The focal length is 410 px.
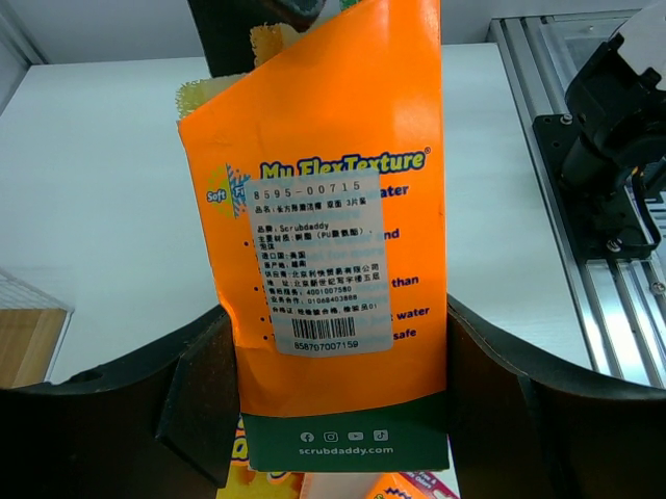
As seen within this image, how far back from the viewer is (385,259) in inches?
4.15

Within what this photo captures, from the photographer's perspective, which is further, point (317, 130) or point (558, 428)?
point (317, 130)

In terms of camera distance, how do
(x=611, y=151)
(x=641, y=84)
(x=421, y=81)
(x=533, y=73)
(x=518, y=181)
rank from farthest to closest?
1. (x=533, y=73)
2. (x=518, y=181)
3. (x=611, y=151)
4. (x=641, y=84)
5. (x=421, y=81)

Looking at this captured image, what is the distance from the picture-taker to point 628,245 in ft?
1.280

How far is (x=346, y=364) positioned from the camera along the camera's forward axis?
0.113 metres

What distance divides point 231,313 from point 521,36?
0.641 metres

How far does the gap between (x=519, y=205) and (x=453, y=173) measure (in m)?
0.081

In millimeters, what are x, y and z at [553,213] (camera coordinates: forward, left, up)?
(431, -229, 39)

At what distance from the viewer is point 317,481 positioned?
318 millimetres

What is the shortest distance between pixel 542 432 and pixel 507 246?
38.2 cm

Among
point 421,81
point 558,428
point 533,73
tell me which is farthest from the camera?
point 533,73

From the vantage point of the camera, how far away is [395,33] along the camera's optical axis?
0.092 meters

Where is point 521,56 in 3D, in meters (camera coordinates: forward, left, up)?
(0.561, -0.256, 0.270)

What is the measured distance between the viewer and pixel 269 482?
288 millimetres

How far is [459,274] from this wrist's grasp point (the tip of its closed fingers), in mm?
281

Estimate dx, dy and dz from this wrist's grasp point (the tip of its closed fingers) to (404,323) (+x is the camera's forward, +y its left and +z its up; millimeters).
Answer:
(-39, -17, -1)

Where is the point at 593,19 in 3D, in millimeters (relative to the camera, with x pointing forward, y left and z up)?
(587, -373, 338)

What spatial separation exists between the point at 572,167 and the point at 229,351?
41.6cm

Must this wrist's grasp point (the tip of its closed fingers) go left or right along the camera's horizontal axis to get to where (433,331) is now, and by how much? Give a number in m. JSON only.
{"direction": "right", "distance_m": 0.025}

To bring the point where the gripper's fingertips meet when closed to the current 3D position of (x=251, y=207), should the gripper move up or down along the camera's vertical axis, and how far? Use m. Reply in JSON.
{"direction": "up", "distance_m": 0.030}

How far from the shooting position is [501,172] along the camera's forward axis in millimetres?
466

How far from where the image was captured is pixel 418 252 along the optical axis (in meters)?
0.107

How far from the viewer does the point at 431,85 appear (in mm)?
97

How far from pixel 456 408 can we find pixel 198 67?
0.626m

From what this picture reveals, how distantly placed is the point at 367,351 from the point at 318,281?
0.080ft

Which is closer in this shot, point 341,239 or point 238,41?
point 341,239

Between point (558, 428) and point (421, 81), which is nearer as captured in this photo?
point (558, 428)
